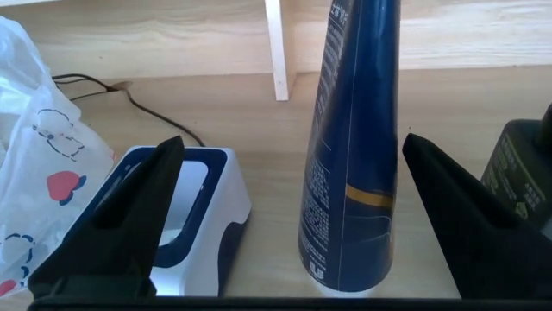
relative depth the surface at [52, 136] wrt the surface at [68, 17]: -24.4 cm
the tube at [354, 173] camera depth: 9.8 cm
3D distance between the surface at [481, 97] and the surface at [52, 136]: 43.7 cm
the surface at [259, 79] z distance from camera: 43.9 cm
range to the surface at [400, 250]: 20.0 cm
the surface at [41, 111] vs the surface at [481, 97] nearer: the surface at [41, 111]
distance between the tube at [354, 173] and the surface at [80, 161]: 25.0 cm
